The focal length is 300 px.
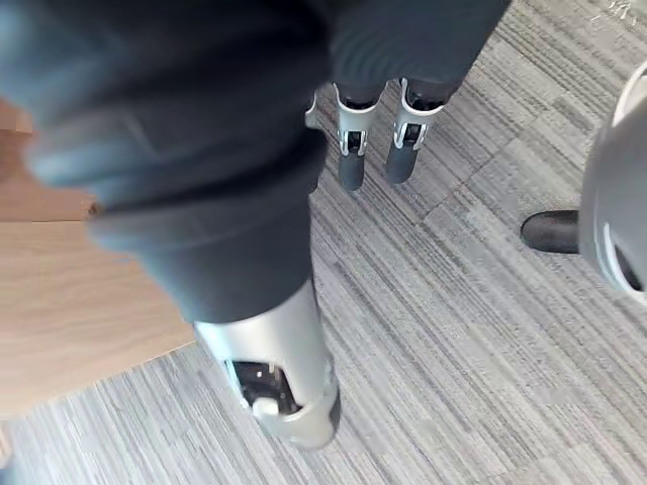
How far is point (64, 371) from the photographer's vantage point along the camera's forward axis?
64.3 centimetres

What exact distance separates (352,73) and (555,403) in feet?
2.14

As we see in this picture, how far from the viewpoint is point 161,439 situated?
1153 millimetres

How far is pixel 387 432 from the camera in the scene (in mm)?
665

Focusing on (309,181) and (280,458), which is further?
(280,458)

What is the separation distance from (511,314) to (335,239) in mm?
356

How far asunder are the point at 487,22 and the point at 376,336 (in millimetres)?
634

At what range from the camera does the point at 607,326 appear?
45.9cm

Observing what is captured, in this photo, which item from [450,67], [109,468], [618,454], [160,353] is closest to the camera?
[450,67]

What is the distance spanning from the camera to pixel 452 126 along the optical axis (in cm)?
53.7

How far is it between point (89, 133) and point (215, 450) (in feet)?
3.86

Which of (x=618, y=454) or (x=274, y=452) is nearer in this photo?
(x=618, y=454)

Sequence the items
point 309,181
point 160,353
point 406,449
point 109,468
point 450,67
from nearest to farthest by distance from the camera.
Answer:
point 309,181 → point 450,67 → point 406,449 → point 160,353 → point 109,468

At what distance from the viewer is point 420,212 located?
0.58m

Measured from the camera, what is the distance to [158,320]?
837 millimetres

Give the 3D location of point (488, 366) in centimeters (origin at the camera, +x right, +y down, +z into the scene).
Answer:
(31.5, 20.1, 55.0)

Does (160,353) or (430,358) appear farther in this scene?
(160,353)

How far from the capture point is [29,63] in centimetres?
3.7

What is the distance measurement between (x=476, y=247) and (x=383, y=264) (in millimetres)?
172

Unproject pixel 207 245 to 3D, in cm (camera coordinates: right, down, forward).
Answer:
(-1.6, -0.1, 4.6)

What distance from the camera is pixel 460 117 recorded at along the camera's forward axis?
52.8 centimetres

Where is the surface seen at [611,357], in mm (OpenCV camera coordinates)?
(454, 157, 460)

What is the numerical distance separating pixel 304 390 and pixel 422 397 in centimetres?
64.9
